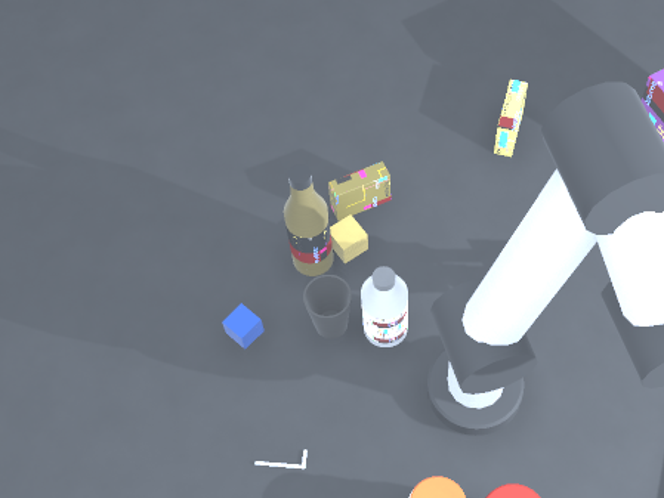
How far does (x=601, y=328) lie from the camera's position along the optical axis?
4.865 feet

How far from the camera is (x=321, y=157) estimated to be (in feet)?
5.412

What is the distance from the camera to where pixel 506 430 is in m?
1.421

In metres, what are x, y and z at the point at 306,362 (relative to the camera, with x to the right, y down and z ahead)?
(-0.035, 0.160, 1.487)

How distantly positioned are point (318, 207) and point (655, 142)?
0.562 m

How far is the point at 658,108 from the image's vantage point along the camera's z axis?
1.446 meters

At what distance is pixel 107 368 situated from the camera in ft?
4.926

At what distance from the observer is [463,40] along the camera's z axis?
68.63 inches

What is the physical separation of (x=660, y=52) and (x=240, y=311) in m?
0.811

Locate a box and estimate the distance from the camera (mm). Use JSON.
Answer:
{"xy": [360, 191], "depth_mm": 1546}

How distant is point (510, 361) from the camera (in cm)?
123.2

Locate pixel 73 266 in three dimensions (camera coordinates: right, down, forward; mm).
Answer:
(-380, 26, 1583)

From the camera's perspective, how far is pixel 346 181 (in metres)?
1.542
